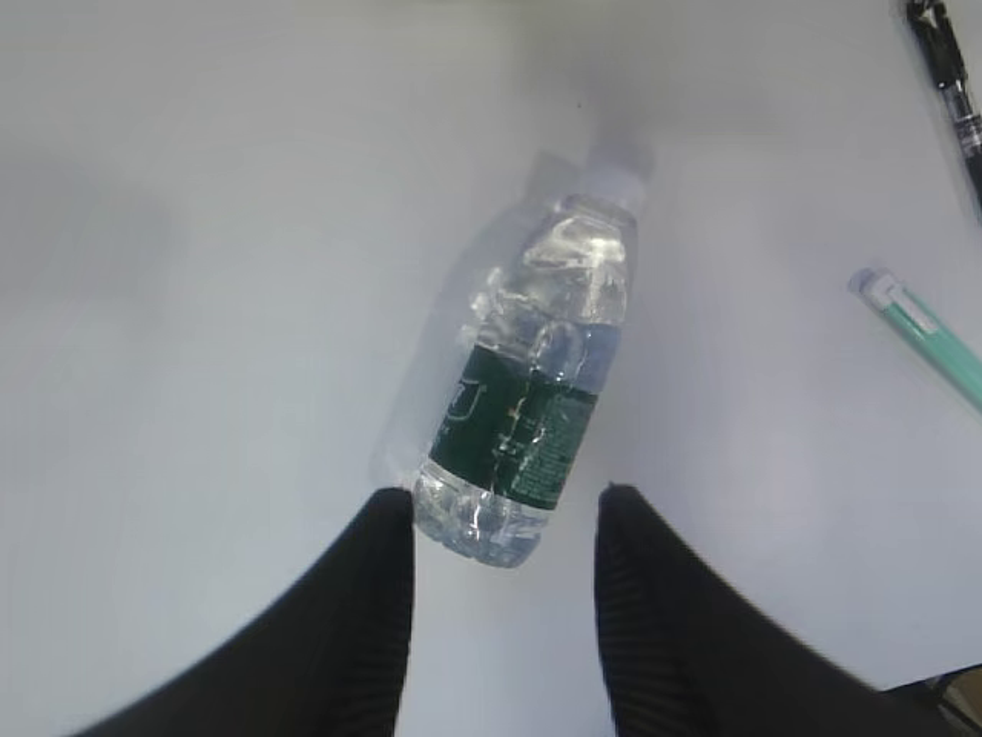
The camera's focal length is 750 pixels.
Estimate the bottle at (493, 475)'s real width, not how big it looks in the image. Tell me briefly. -> Around 57 mm across.
Measure longest side of the bottle at (493, 475). Tell me briefly. -> Estimated 194 mm.
